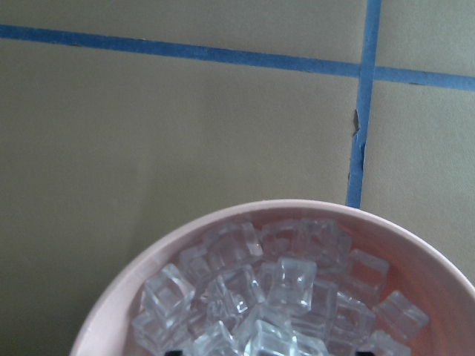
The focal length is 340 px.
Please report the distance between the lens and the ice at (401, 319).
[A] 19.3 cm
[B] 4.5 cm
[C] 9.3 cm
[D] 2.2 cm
A
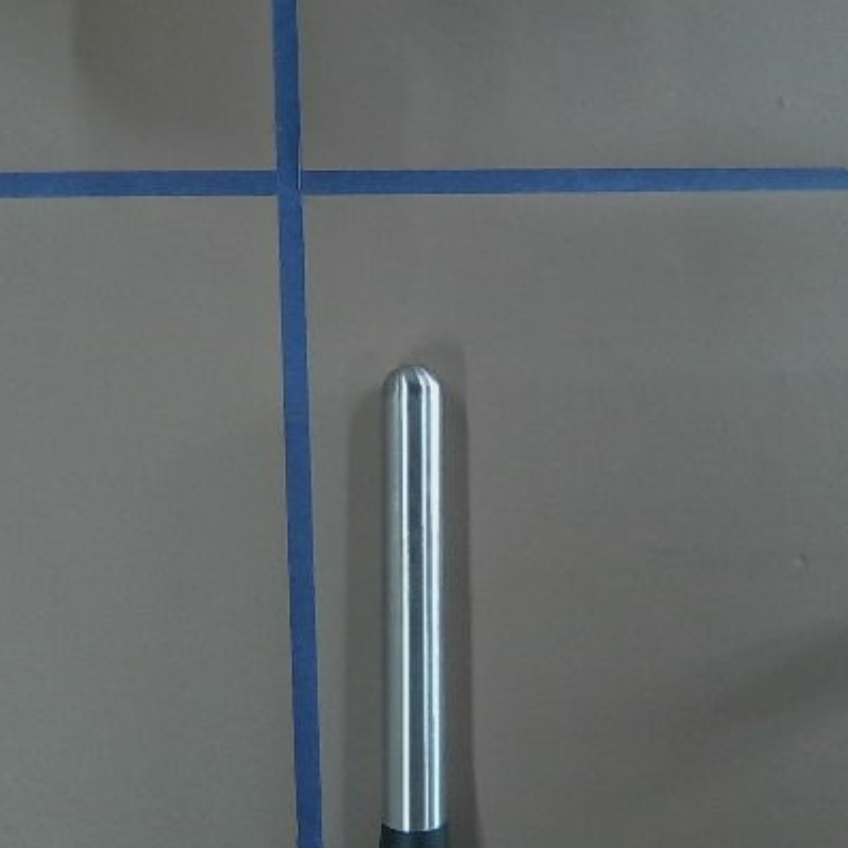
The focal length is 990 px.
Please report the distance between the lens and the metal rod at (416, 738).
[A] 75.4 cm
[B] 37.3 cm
B
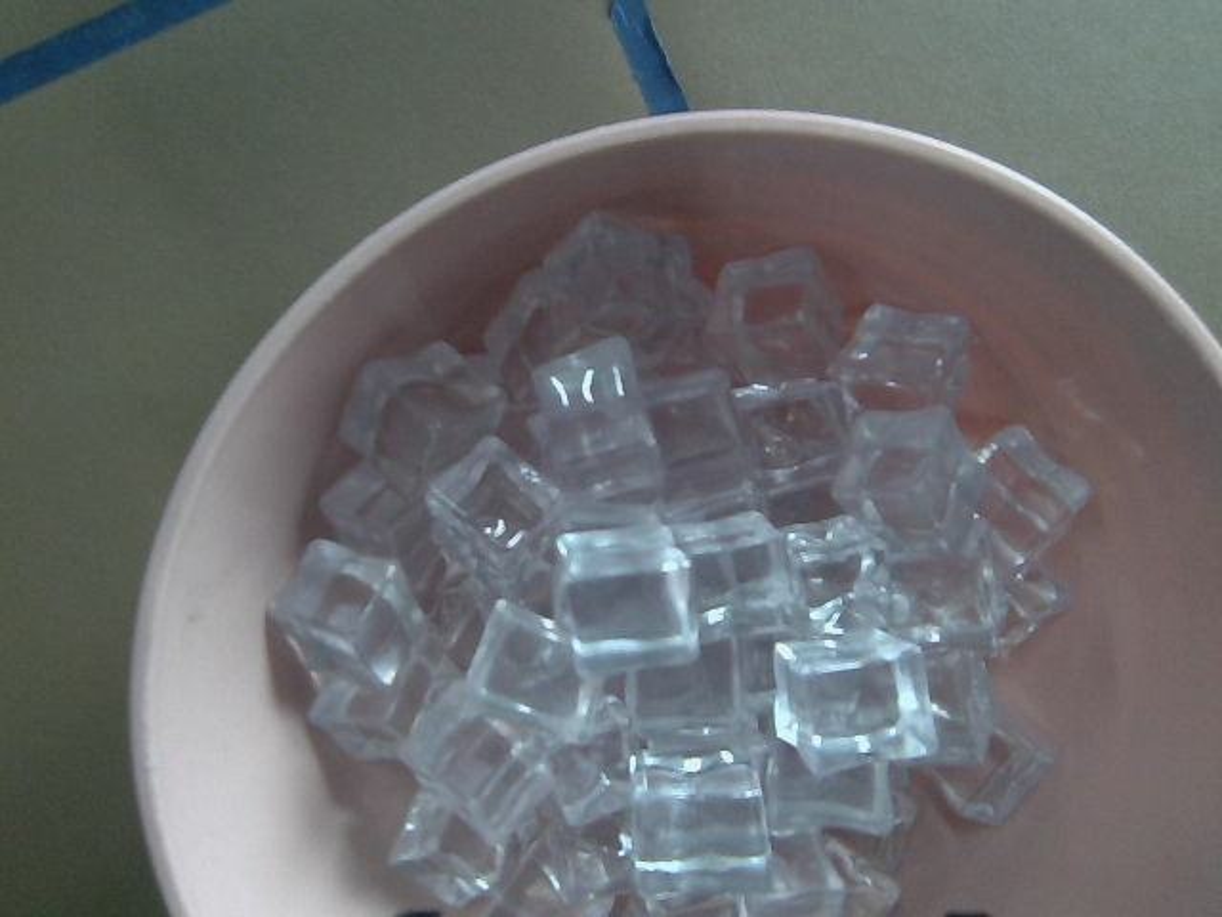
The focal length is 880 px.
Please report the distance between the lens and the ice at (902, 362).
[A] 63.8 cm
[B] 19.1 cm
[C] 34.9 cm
B
